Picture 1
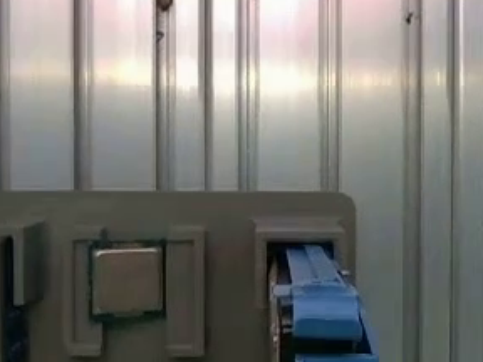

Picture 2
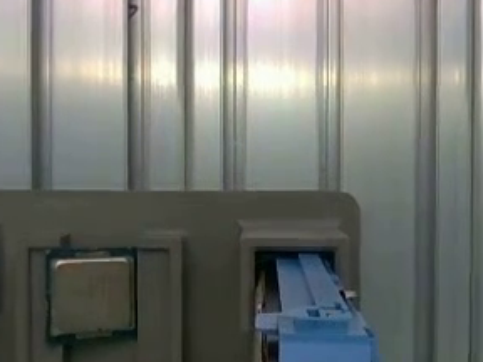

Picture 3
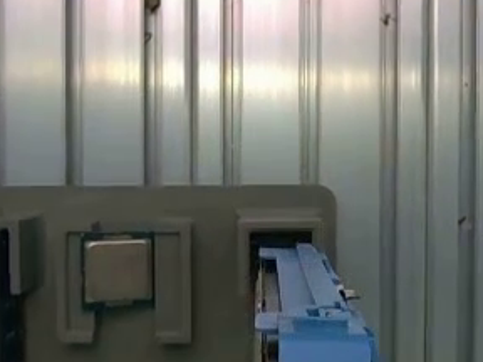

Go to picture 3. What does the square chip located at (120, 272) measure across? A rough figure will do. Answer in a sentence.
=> A grasp on the square chip located at (120, 272) requires a jaw opening of about 32mm.
